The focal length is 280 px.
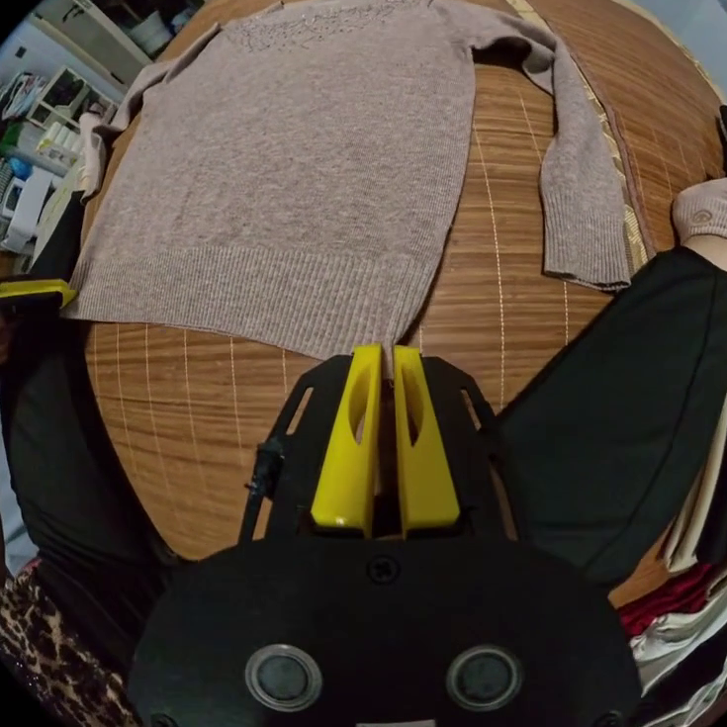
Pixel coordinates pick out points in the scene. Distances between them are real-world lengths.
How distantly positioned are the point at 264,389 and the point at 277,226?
137mm

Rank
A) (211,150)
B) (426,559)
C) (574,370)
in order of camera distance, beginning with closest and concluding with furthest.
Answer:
(426,559) → (574,370) → (211,150)

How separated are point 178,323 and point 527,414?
1.039 feet

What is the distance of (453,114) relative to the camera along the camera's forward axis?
18.2cm

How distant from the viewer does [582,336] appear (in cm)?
17.6

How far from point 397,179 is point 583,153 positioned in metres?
0.175

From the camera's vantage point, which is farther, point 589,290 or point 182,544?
point 182,544

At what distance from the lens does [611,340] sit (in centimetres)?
16.6

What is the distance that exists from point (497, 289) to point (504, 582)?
0.635 feet

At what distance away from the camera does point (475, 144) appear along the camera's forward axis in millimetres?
184

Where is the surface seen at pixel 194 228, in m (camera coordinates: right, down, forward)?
(-0.170, -0.131, 0.230)

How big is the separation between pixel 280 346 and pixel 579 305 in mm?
244

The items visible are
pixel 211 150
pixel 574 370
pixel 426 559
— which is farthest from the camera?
pixel 211 150

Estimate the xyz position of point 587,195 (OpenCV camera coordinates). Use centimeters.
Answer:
(18.8, -14.6, 16.3)

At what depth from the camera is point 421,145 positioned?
19.0 centimetres

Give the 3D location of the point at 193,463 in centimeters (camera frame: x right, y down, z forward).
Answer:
(-17.4, 10.0, 24.4)

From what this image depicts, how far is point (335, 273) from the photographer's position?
20.4 cm

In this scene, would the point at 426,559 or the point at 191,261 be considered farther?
the point at 191,261

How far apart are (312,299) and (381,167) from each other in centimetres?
12.4

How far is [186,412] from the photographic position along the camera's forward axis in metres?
0.240

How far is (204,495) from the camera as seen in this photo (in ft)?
0.808

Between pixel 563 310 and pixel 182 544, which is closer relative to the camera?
pixel 563 310

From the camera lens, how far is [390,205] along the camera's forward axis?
19.7cm
